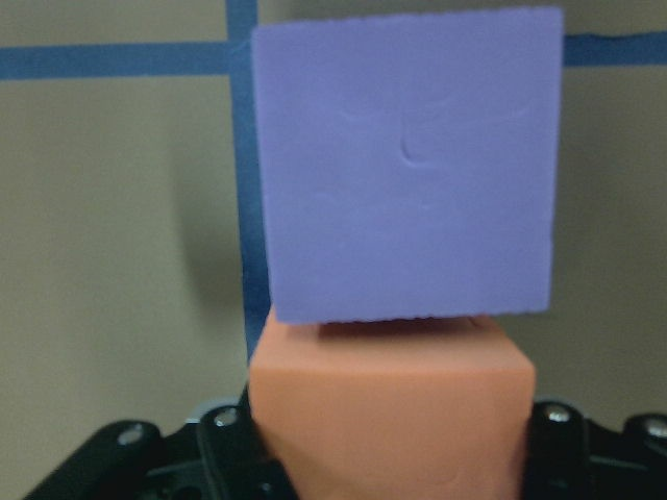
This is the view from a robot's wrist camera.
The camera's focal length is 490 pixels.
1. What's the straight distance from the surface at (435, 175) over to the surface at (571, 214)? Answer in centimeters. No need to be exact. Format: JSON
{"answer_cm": 9}
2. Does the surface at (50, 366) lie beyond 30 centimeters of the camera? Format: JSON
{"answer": false}
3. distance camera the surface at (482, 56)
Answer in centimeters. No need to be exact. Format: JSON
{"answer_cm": 9}
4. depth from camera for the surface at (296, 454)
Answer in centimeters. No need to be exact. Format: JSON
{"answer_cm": 9}
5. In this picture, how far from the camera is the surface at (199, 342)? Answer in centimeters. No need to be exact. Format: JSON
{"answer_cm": 17}
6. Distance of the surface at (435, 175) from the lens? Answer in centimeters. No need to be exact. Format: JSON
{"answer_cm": 9}
